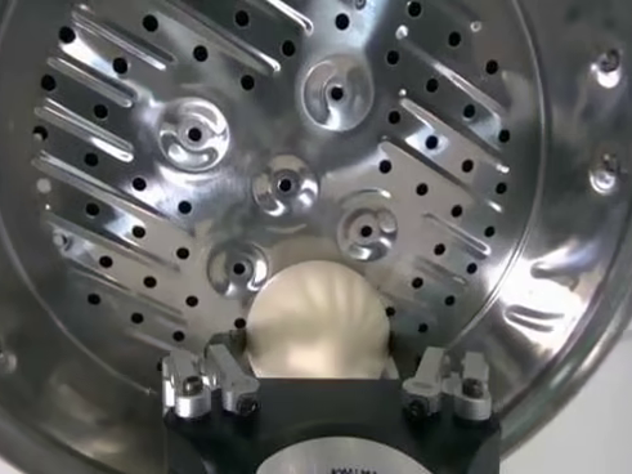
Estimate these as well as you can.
> Which is closer: point (542,396), the bun at (317,316)?
The nearer one is point (542,396).
> Please estimate how far point (503,148) lies from point (301,36). No need to be exact.
I'd say 12 cm.
> Please report the distance between the lens and point (503,148). No need to be exact.
Somewhere near 23 cm.
> Judging from the image, how far is the bun at (317,316) from point (337,56)? No need to be exact.
Best guess: 14 cm.
> Need to know the nearer one: point (301,36) or point (516,237).
It looks like point (301,36) is nearer.
> Need to know if point (337,56) is further from the camera than point (430,274).
No.
